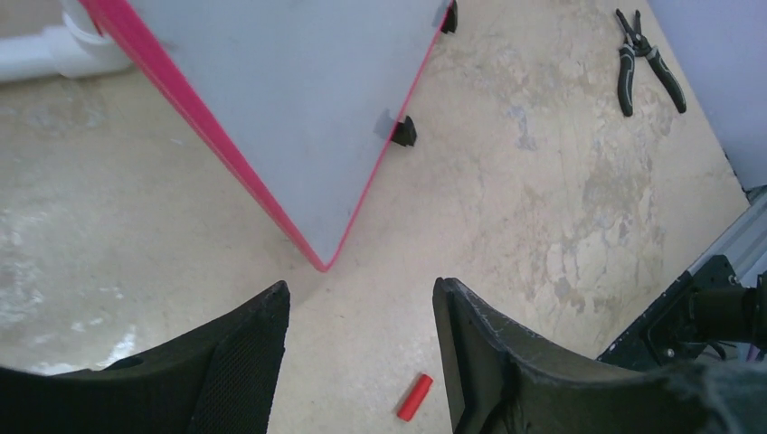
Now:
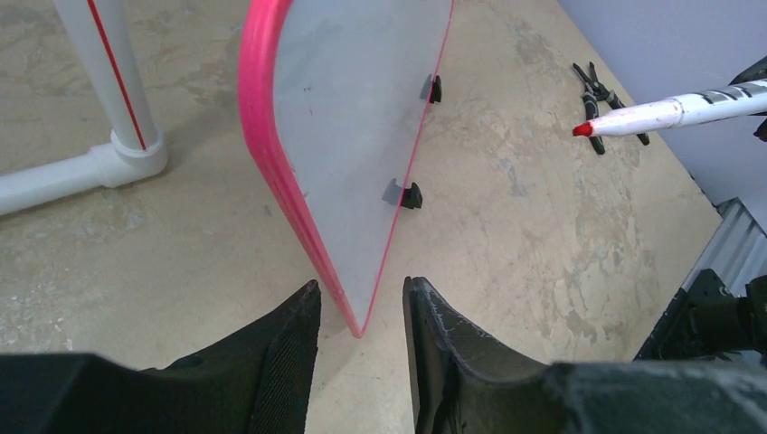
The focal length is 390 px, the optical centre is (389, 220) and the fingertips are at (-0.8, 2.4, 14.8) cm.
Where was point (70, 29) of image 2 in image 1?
out of view
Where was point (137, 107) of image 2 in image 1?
out of view
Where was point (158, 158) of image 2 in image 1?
[121, 51]
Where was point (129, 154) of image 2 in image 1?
[87, 39]
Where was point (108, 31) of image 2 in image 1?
out of view
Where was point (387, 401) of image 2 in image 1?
[348, 341]
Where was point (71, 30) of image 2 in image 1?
out of view
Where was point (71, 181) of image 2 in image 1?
[22, 64]
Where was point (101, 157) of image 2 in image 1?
[56, 40]
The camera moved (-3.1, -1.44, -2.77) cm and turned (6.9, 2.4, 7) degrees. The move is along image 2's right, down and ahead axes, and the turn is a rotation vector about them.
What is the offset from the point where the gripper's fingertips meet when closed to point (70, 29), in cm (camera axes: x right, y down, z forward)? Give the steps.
Match in image 1: out of view, so can't triangulate
Depth by eye ≈ 18.2 cm
Right of the camera ≈ -15.1 cm
Down from the camera ≈ -9.0 cm
From the fingertips = (right, down, depth) - fingertips = (-15.1, -9.0, 18.2) - (-0.8, 2.4, 14.8) = (-14.3, -11.4, 3.4) cm
Between the fingers? no
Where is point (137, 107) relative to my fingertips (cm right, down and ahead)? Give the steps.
Match in image 1: out of view, so can't triangulate
Depth by eye ≈ 24.2 cm
Right of the camera ≈ -15.9 cm
Down from the camera ≈ -7.1 cm
From the fingertips = (right, down, depth) - fingertips = (-15.9, -7.1, 24.2) - (-0.8, 2.4, 14.8) = (-15.1, -9.5, 9.4) cm
Between the fingers? no
